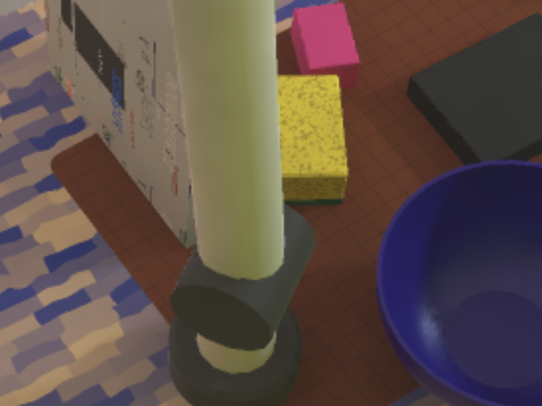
Question: How far do you reckon the box seen at <511, 95> is from the sponge seen at <312, 140> (meters)?
Answer: 0.15 m

Question: Distance of the bowl seen at <521, 292> from the lens (meters)?
Answer: 1.25 m

Question: How far apart are the bowl seen at <521, 292> and the spot at pixel <239, 6> in real space, point to point (meters)?
Answer: 0.45 m

Question: Estimate the distance between the camera and the box seen at <511, 95>. [meters]
Answer: 1.32 m

Question: What is the depth value of the sponge seen at <312, 140> (meters)?
Answer: 1.27 m

